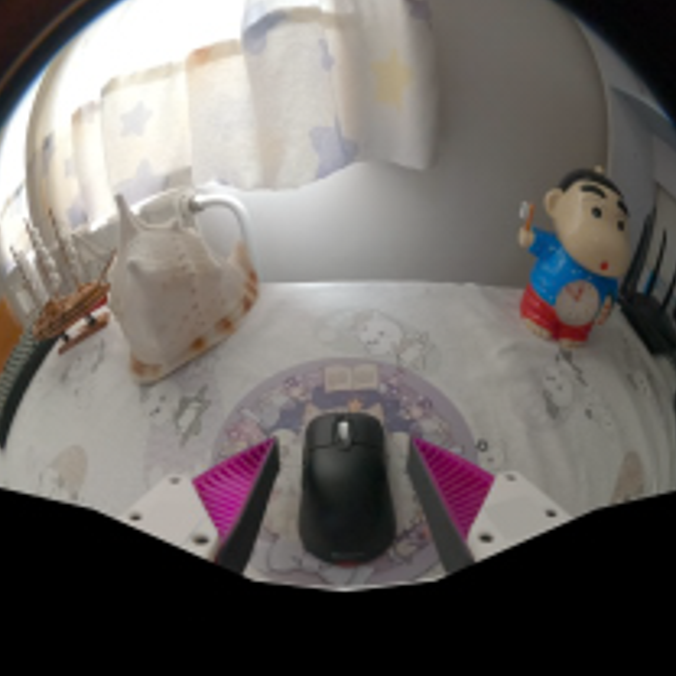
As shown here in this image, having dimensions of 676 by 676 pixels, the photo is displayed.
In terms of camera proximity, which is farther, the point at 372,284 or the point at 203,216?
the point at 203,216

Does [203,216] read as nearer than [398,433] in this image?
No

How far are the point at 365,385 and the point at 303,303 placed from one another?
0.145 metres

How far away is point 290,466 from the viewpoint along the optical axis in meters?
0.213

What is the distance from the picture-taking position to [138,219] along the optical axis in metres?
0.234

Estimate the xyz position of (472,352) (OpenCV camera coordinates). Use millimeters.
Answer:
(148, 16, 289)

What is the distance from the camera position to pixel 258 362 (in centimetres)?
29.3

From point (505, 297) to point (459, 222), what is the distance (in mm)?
265

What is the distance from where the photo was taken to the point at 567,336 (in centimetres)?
27.8

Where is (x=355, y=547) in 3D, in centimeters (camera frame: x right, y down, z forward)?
(1.1, 13.7, 14.7)

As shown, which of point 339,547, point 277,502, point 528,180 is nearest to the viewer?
point 339,547

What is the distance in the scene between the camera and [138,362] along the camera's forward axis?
0.265m

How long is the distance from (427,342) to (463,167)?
1.317 feet

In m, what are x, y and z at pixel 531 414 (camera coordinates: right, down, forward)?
(0.191, 0.077, 0.227)

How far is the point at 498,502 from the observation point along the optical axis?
3.07 inches

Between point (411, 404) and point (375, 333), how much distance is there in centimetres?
9.8

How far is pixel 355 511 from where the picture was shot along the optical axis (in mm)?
156

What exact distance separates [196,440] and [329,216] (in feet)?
1.601

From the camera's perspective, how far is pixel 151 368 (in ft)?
0.875

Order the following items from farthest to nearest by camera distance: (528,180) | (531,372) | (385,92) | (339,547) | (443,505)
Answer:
(528,180) > (385,92) > (531,372) > (339,547) > (443,505)

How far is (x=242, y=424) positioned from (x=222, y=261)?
191mm

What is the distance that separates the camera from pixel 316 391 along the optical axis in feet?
0.869

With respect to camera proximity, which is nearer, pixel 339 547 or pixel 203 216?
pixel 339 547
